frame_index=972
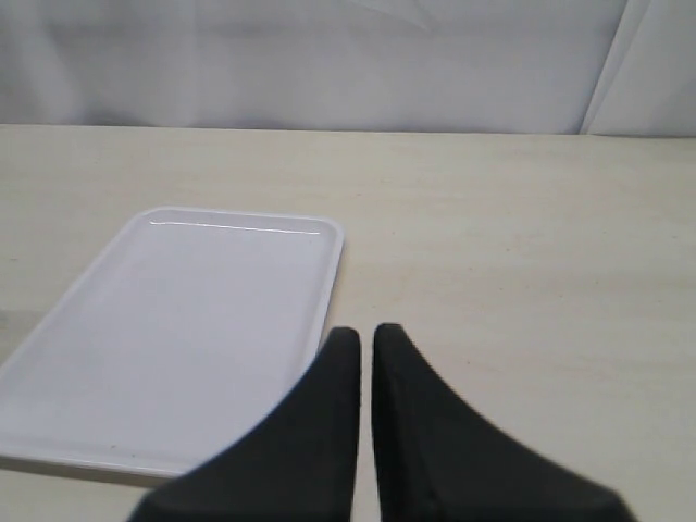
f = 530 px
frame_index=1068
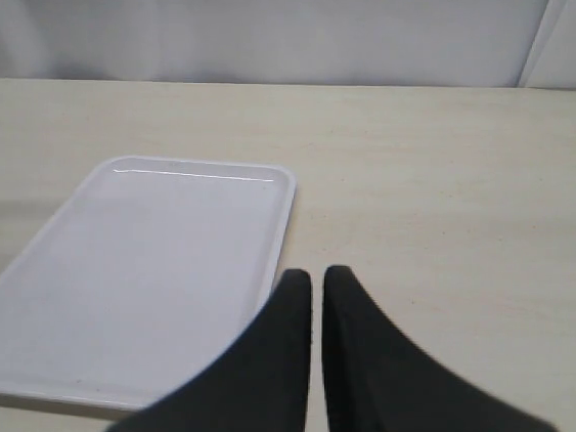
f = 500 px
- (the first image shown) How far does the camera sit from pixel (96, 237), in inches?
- about 19.6 inches
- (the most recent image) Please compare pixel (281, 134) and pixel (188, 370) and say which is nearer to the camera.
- pixel (188, 370)
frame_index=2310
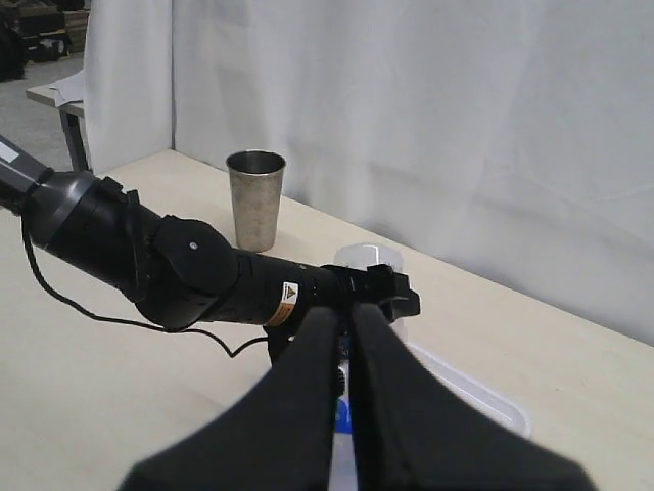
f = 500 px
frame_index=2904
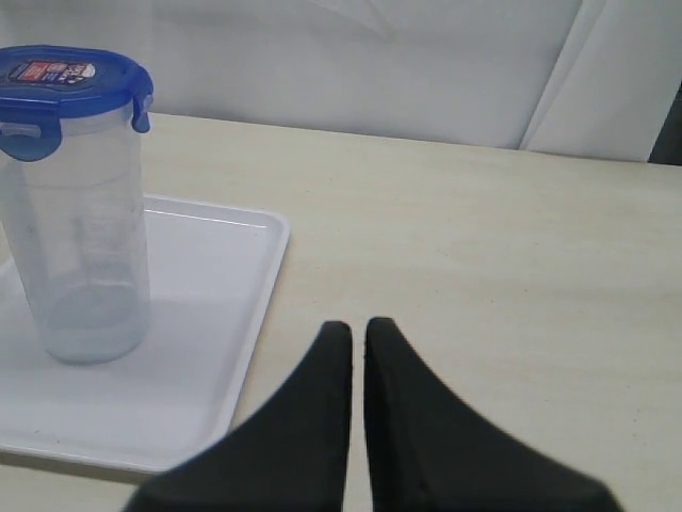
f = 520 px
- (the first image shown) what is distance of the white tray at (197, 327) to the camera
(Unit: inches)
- about 15.8 inches
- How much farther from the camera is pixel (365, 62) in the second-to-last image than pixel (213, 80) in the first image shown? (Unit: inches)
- 4.4 inches
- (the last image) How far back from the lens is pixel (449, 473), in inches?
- about 2.3 inches
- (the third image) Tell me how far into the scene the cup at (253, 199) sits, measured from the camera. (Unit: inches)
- about 29.8 inches
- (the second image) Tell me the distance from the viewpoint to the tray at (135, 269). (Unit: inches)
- about 16.0 inches
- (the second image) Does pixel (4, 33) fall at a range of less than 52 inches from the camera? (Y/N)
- Y
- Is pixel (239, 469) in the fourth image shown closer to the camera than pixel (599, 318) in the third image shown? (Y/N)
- Y
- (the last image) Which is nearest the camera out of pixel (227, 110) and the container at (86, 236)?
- the container at (86, 236)
